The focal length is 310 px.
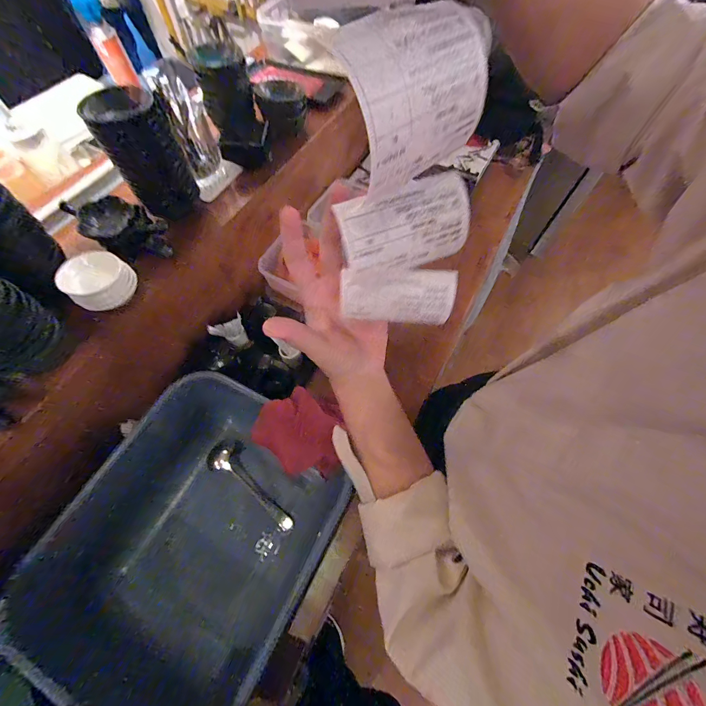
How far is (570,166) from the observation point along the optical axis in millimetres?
286

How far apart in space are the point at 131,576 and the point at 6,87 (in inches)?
61.47

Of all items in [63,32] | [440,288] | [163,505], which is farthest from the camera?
[63,32]

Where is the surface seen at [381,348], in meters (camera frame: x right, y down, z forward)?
(0.027, -0.004, 0.289)

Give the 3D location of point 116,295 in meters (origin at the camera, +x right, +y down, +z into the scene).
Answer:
(-0.310, -0.076, 0.408)

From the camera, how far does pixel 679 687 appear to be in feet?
0.41

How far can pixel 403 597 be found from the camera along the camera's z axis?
0.830 feet

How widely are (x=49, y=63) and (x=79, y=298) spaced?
4.323ft

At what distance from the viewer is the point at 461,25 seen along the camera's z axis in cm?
13.0

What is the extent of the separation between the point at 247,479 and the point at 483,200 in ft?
1.75

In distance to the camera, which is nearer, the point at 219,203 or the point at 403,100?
the point at 403,100

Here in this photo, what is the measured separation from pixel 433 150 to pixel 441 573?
0.970 ft

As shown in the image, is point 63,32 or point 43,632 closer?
point 43,632

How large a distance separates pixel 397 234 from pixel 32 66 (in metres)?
1.64

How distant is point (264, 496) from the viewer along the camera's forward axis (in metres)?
0.53

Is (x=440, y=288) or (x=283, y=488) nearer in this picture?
(x=440, y=288)

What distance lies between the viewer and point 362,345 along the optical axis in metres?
0.27

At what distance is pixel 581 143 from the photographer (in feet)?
0.90

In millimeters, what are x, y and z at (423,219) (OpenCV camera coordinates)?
(39, -75, 174)

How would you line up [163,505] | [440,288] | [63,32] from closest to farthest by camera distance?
[440,288]
[163,505]
[63,32]

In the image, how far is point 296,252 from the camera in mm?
246

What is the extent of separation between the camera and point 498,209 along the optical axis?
333mm
